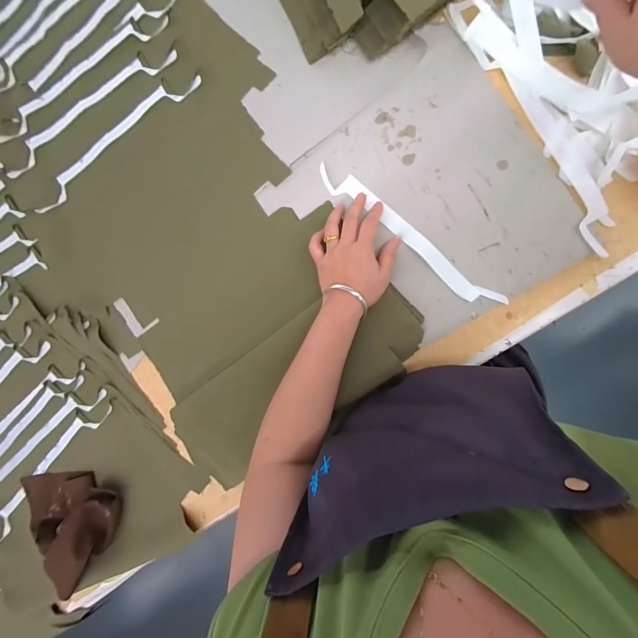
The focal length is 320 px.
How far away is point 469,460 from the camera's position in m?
0.205

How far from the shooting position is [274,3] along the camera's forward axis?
1.358 feet

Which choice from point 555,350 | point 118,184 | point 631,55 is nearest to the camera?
point 631,55

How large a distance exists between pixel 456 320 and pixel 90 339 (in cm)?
53.9

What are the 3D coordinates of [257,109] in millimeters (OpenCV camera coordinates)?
(-84, -300, 439)

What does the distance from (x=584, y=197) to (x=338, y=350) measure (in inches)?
13.90

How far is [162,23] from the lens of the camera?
0.446 meters

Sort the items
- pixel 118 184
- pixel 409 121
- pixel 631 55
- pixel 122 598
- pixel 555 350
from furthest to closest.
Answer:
pixel 122 598 > pixel 555 350 > pixel 118 184 > pixel 409 121 > pixel 631 55

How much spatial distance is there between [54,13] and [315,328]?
0.627m

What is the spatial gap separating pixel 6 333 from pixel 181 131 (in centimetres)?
41.6

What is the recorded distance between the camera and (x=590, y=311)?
0.985 meters

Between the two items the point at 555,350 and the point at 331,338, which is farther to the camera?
the point at 555,350

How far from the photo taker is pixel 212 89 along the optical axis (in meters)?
0.449

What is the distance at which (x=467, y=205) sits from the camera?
0.393 m

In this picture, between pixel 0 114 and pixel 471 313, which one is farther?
pixel 0 114

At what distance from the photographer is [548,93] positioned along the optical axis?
361mm

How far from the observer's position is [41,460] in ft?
1.758

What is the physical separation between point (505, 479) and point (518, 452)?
38 millimetres

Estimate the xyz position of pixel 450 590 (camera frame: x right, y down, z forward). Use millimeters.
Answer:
(77, 155, 190)

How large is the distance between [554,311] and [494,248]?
0.106 metres

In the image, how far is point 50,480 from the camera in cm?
53.0

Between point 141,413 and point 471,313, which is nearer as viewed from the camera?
point 471,313

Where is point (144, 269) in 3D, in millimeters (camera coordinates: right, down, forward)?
(-267, -80, 505)
